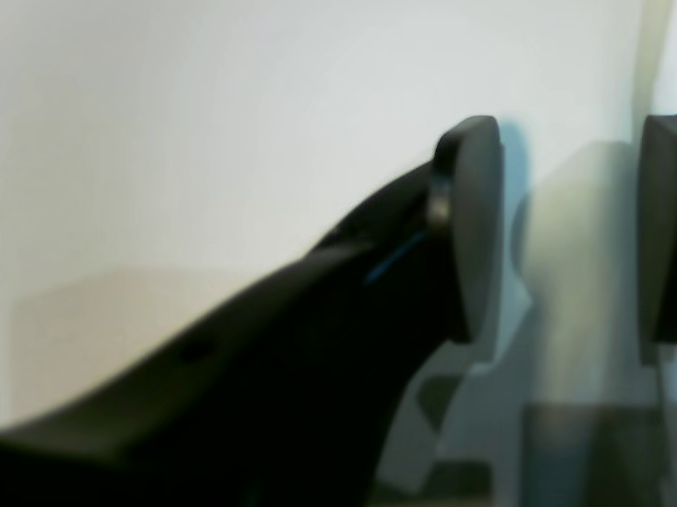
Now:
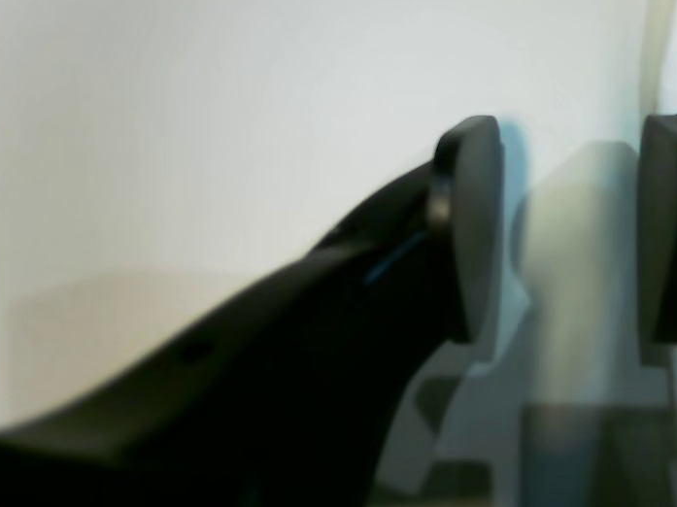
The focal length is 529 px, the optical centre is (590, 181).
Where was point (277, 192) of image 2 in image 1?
[269, 199]
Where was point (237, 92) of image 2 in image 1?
[230, 98]
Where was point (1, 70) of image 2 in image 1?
out of view
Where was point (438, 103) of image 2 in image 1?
[432, 111]
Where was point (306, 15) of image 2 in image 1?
[300, 21]
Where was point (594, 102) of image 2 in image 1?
[589, 112]
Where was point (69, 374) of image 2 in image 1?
[58, 380]
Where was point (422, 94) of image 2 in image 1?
[415, 102]
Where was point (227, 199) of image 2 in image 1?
[219, 206]
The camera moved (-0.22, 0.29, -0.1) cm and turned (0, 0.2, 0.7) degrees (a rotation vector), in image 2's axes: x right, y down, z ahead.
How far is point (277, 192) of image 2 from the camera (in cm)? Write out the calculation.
Same point in image 1: (269, 199)
Lens distortion: small
With the camera's turn undone = (269, 199) rotated by (0, -0.2, -0.7) degrees = (267, 203)
Disparity in y = 203 - 192 = 11 px
Pixels from centre = 203 - 181 = 22 px
Depth = (focal length * move down - pixels from centre * move ahead) / disparity = (529 * 0.29 - 22 * (-0.1)) / 11 = (153.41 - (-2.2)) / 11 = 155.61 / 11 = 14.1 cm
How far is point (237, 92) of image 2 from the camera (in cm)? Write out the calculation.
Same point in image 1: (230, 98)
Lens distortion: small
With the camera's turn undone = (230, 98) rotated by (0, -0.2, -0.7) degrees = (226, 102)
Disparity in x = 226 - 237 = -11 px
Pixels from centre = 226 - 590 = -364 px
Depth = (focal length * move right - pixels from centre * move ahead) / disparity = (529 * (-0.22) - (-364) * (-0.1)) / (-11) = (-116.38 - 36.4) / (-11) = -152.78 / (-11) = 13.9 cm
